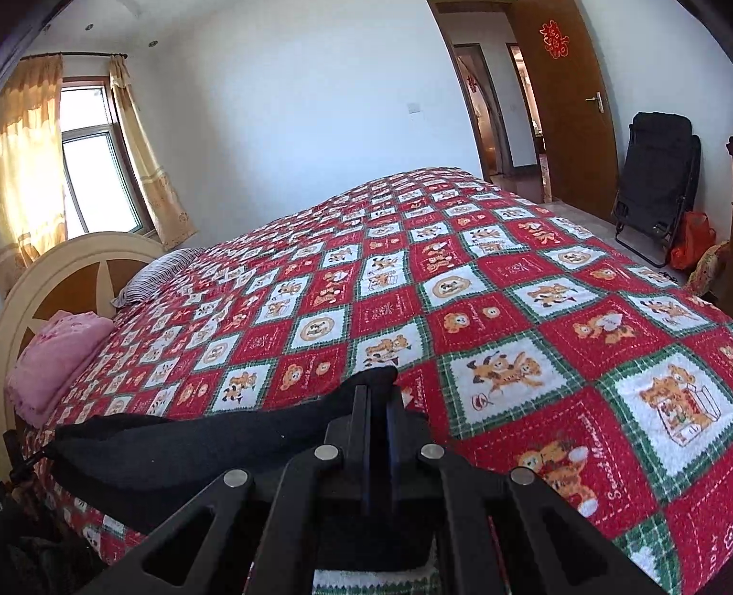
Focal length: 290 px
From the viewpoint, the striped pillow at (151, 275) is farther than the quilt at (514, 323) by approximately 103.4cm.
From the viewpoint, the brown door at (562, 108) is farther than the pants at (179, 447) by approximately 149.9cm.
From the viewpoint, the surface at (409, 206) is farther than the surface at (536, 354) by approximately 62.4cm.
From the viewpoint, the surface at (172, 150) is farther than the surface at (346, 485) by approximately 196.4cm.
